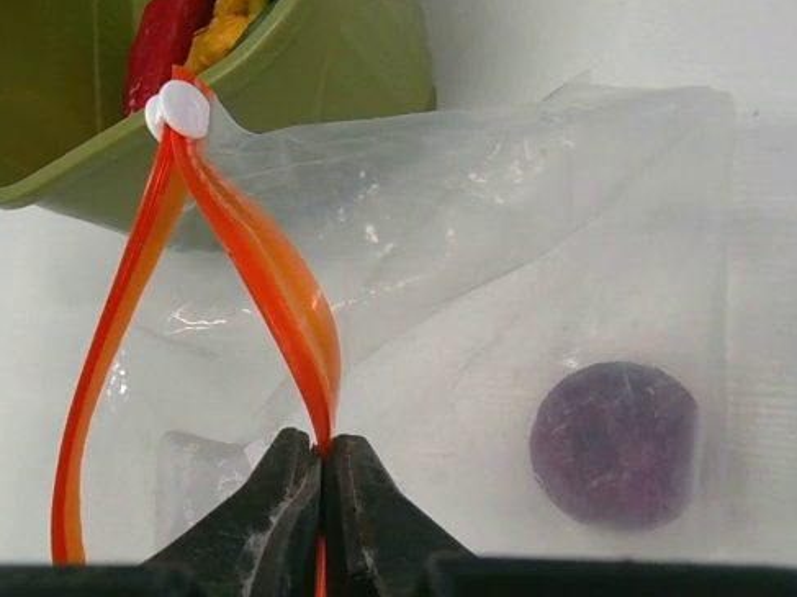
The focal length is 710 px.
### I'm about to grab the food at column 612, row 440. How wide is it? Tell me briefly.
The food at column 612, row 440 is approximately 0.075 m in width.

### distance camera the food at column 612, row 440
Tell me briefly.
Looking through the camera, the food at column 612, row 440 is about 0.345 m away.

